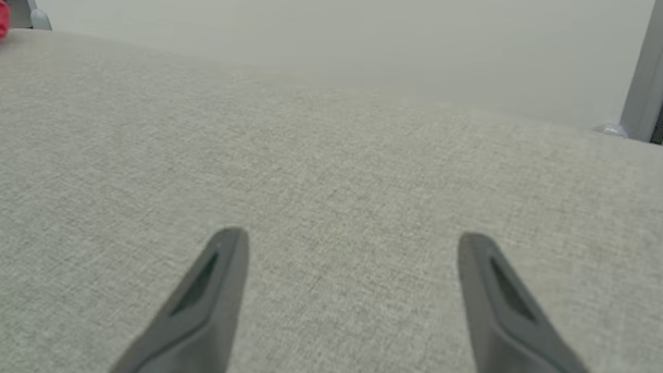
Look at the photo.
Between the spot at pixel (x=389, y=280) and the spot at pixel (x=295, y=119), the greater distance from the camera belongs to the spot at pixel (x=295, y=119).
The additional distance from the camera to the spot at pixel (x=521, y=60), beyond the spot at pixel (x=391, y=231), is 36.3 cm.
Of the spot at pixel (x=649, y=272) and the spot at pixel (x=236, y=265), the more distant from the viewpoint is the spot at pixel (x=649, y=272).
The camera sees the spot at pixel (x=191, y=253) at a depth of 19.2 cm.
